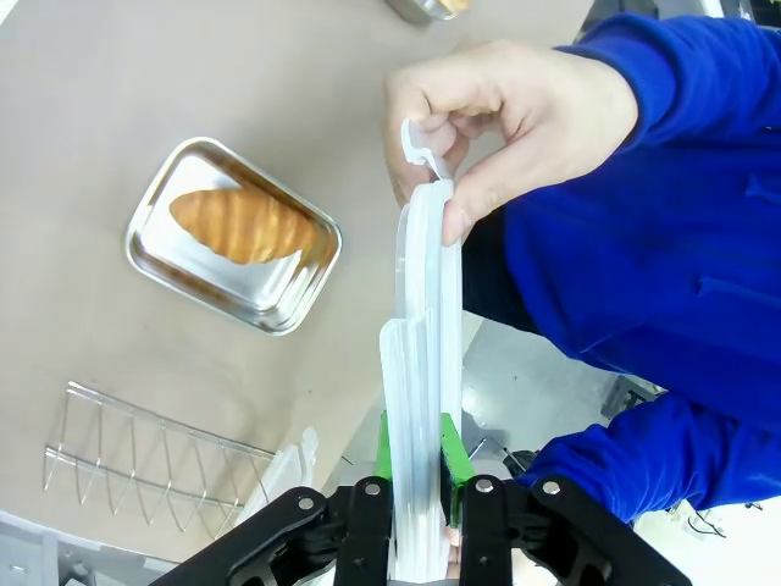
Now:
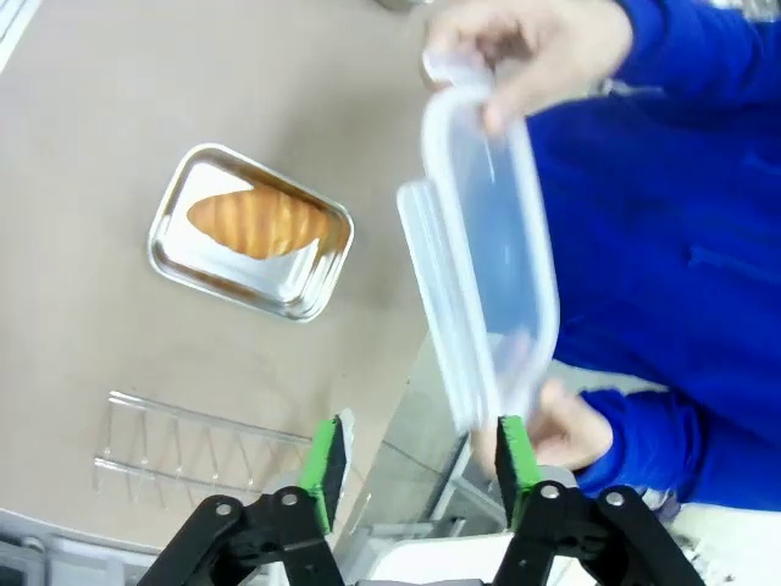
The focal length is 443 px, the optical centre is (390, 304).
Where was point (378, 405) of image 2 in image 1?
[342, 425]
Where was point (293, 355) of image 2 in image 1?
[261, 366]
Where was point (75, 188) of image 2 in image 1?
[56, 163]
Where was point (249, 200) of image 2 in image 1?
[237, 202]
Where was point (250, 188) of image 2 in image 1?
[239, 188]
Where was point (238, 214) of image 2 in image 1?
[224, 214]
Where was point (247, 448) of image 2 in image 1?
[203, 455]
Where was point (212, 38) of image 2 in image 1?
[223, 24]
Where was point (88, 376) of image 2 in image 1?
[47, 363]
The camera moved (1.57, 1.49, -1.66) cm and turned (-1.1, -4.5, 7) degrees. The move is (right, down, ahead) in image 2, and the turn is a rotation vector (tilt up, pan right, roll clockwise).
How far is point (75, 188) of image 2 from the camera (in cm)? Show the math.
In image 1: (56, 163)
Lens distortion: too large to triangulate
Depth: about 34.1 cm
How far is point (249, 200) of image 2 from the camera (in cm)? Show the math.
In image 1: (237, 202)
Lens distortion: too large to triangulate
Depth: about 40.0 cm
